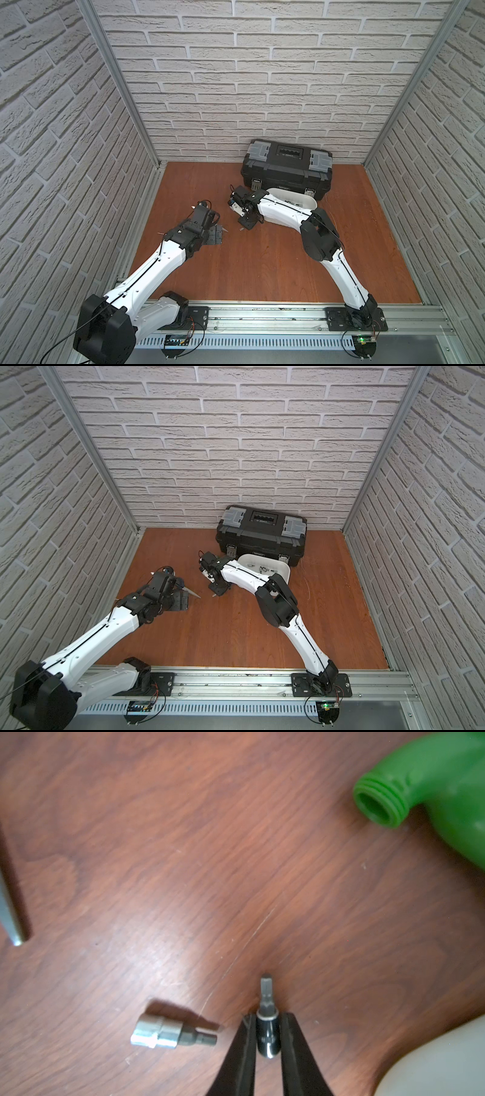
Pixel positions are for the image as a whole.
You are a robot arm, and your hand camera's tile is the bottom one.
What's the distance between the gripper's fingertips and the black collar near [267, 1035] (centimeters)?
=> 1.0 cm
